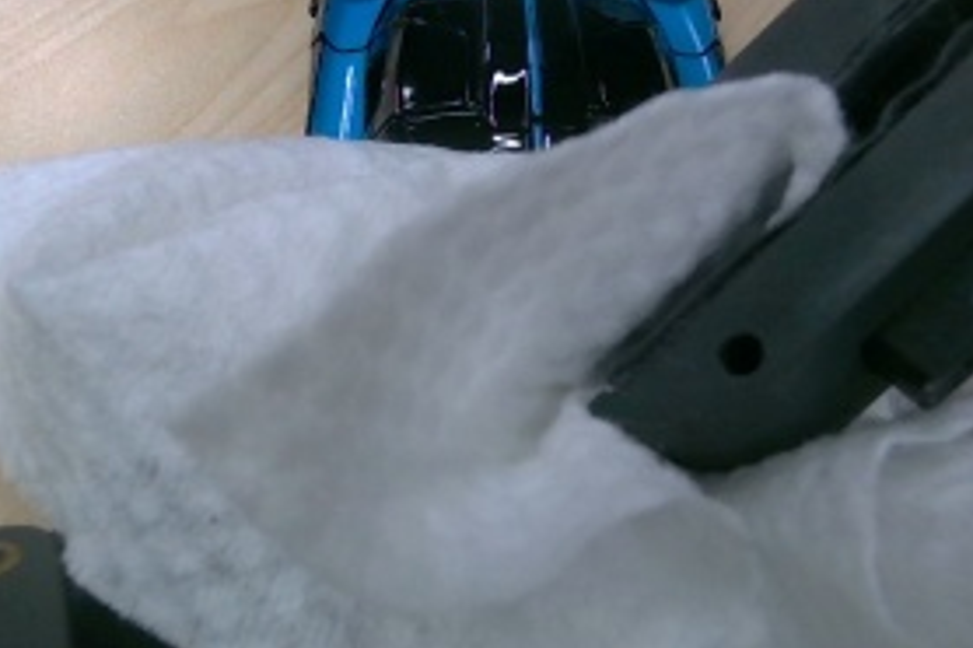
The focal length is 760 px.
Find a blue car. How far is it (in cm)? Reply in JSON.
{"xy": [505, 29], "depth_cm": 10.2}
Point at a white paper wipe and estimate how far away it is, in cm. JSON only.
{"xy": [253, 415], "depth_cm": 5.2}
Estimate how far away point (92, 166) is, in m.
0.081
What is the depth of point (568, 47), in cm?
10.1
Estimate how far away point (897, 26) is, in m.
0.058
